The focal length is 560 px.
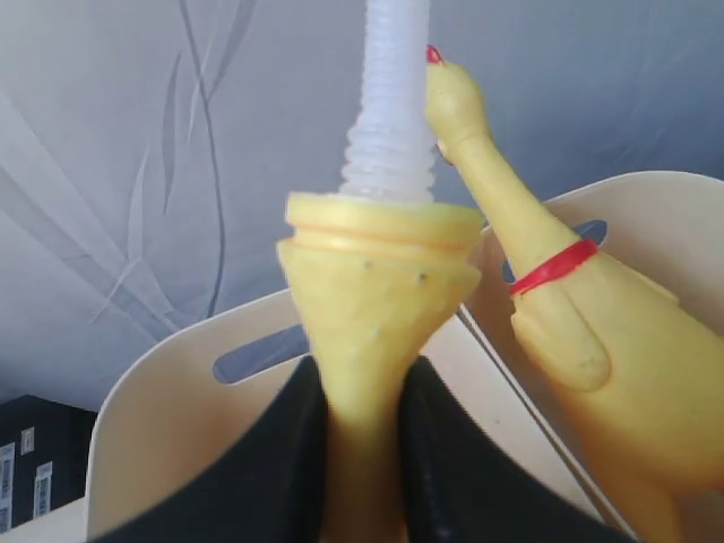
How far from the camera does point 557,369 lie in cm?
27.1

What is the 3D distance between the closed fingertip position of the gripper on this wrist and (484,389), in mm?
158

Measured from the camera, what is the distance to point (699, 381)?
248mm

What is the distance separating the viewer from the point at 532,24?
476mm

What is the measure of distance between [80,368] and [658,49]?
0.647 metres

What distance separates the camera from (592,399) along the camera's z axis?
263 millimetres

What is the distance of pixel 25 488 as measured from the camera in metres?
0.615

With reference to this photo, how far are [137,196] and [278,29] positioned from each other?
0.167m

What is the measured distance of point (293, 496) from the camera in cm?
6.9

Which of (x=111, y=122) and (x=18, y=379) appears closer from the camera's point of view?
(x=111, y=122)

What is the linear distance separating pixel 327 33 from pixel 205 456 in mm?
300

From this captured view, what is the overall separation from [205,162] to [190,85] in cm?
6.3

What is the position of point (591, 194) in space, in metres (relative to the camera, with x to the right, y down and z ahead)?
(0.143, -0.032, 0.349)

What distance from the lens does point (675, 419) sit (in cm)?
24.7

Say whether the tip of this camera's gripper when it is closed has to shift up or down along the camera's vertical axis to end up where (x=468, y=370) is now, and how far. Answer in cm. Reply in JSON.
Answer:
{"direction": "down", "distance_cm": 2.9}

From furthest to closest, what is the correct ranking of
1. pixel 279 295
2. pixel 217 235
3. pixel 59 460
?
pixel 59 460 → pixel 217 235 → pixel 279 295

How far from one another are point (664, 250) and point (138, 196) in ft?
1.238

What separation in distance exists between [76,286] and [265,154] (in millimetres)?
200

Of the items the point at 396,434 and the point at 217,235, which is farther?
the point at 217,235

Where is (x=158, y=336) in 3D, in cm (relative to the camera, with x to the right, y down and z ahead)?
(-19.9, 8.9, 55.3)

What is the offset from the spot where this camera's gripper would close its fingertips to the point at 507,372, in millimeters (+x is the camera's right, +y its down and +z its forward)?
(63, 24, 126)

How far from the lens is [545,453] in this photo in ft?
0.738

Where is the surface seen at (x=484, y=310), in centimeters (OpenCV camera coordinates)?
(7.1, 3.7, 31.9)

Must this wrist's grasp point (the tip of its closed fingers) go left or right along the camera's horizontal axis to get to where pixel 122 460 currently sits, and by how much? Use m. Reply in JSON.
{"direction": "left", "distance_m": 0.111}

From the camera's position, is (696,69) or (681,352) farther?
(696,69)

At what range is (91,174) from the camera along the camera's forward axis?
0.414m

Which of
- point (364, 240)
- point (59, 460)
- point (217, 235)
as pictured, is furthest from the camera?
point (59, 460)
